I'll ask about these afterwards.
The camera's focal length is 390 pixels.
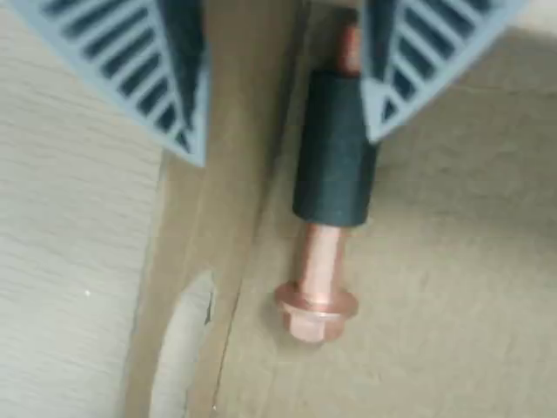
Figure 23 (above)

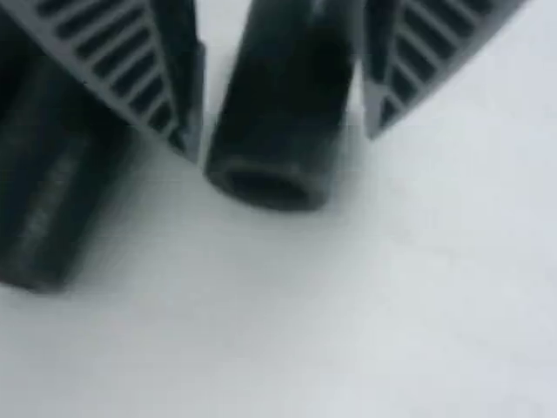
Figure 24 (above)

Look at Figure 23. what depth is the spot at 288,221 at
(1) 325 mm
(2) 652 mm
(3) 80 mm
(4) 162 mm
(4)
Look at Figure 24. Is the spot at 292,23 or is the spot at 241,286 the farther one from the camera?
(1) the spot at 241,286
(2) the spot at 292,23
(1)
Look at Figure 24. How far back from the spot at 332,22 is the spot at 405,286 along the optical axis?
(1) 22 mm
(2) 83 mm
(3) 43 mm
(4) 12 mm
(3)
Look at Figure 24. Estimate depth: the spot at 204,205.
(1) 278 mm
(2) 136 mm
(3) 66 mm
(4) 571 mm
(2)
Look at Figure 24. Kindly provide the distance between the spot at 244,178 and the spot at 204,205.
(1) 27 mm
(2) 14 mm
(1)
